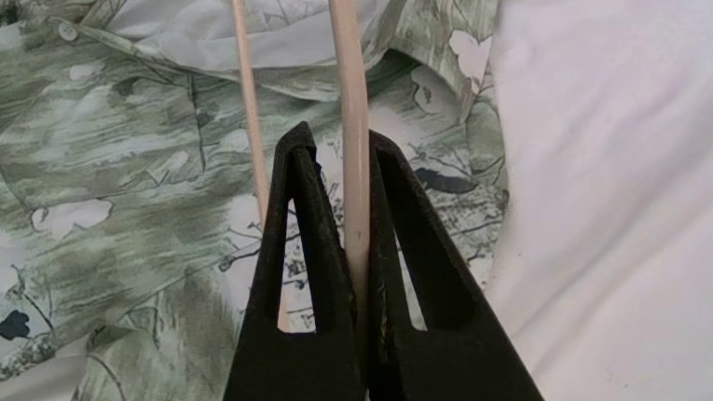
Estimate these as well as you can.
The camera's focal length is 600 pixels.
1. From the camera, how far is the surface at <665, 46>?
32.7 cm
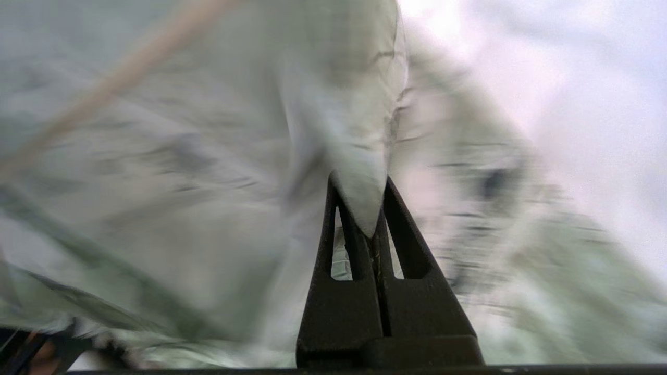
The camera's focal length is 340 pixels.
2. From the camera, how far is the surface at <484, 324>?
21.3 cm
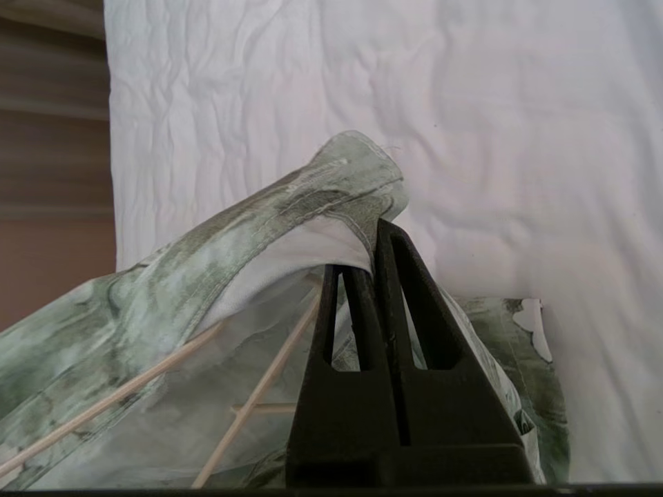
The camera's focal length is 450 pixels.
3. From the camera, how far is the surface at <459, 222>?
27.9 cm
